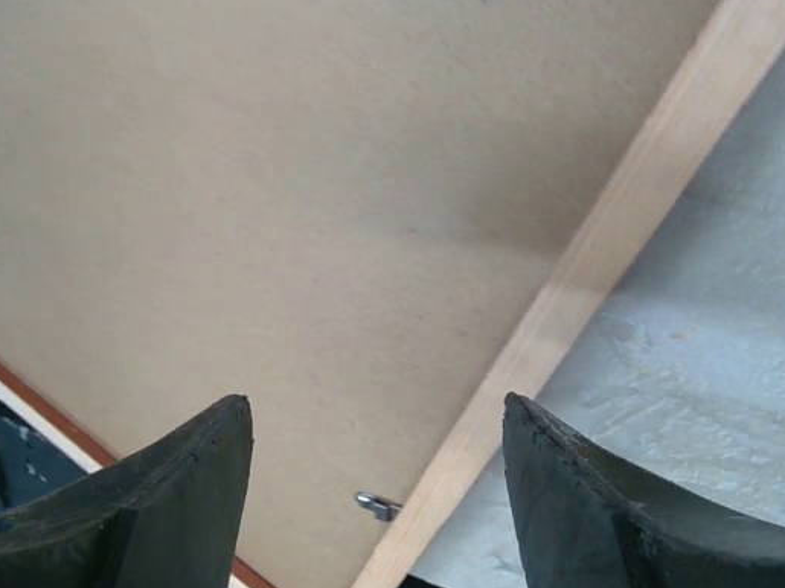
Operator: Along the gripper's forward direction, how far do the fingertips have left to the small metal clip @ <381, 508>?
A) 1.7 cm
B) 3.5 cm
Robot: B)
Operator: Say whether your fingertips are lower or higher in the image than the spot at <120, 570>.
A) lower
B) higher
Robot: B)
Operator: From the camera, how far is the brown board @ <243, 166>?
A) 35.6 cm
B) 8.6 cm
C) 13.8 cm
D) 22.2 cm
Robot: D)
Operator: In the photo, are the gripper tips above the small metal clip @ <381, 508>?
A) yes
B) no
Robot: A)
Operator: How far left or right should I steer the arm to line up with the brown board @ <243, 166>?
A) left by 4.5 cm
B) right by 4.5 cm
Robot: A)
